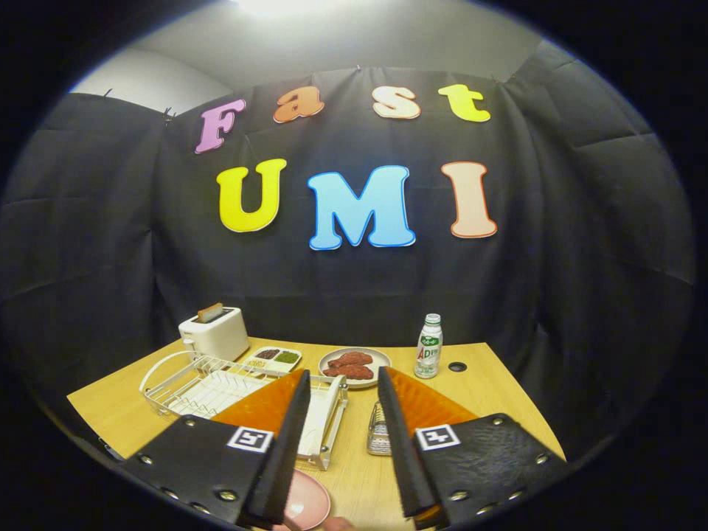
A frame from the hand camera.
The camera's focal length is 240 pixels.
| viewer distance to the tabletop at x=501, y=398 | 395 millimeters |
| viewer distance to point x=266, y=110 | 776 millimeters |
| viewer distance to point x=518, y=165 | 662 millimeters |
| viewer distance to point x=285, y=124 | 773 millimeters |
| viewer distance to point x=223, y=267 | 838 millimeters |
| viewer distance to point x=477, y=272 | 722 millimeters |
